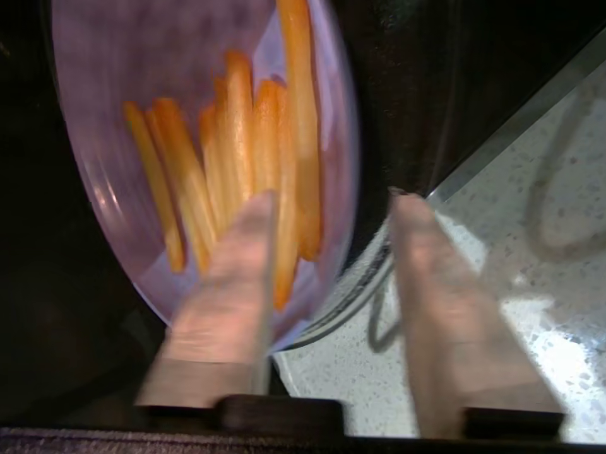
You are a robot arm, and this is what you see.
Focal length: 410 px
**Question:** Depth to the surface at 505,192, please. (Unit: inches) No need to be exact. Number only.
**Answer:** 6

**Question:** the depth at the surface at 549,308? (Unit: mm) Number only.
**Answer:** 147

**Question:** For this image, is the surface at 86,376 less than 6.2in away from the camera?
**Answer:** no

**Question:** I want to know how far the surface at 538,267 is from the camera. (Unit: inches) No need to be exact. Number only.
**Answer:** 6

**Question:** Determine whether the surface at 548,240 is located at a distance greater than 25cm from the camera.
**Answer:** no

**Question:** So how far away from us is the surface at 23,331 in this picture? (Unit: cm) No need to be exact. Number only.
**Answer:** 26

